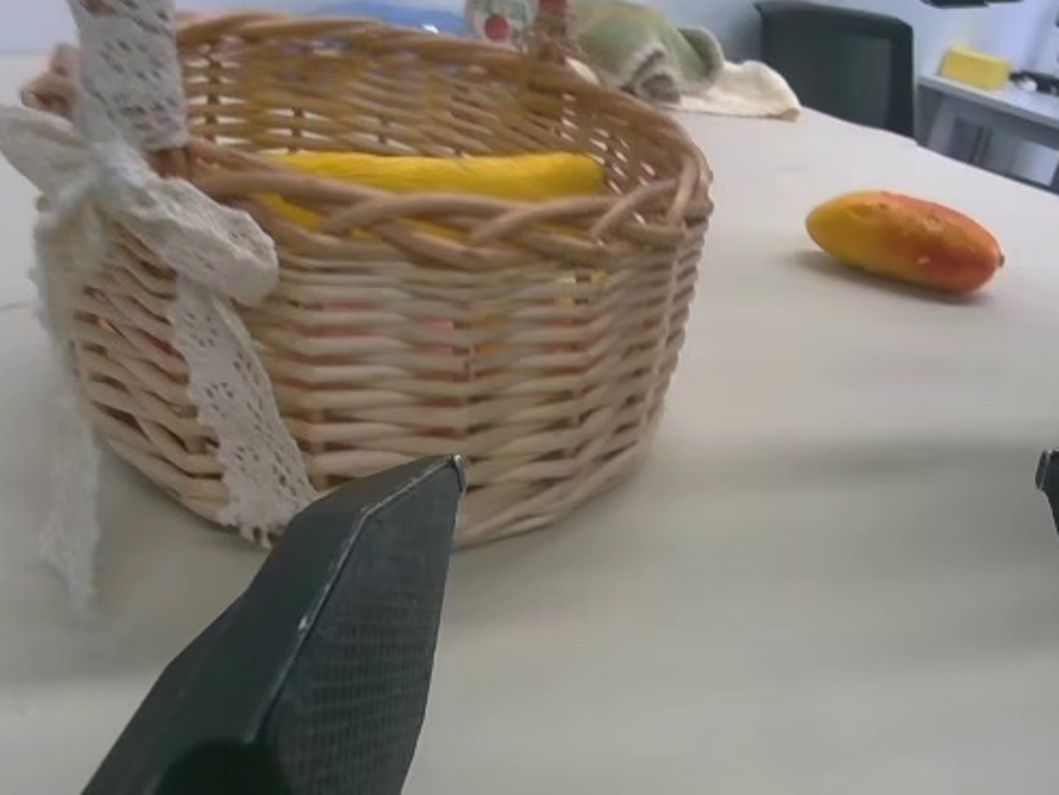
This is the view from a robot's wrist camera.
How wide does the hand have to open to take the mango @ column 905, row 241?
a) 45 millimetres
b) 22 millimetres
a) 45 millimetres

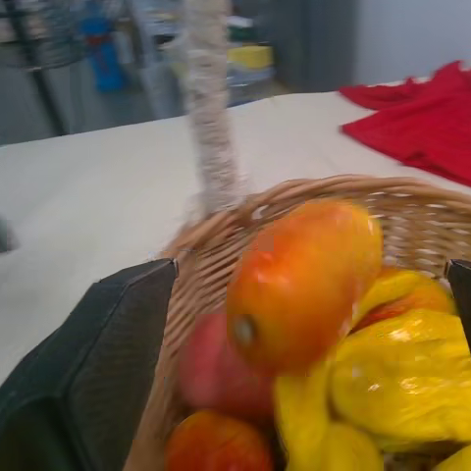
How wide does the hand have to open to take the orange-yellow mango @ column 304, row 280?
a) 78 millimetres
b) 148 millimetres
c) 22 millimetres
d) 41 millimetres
d) 41 millimetres

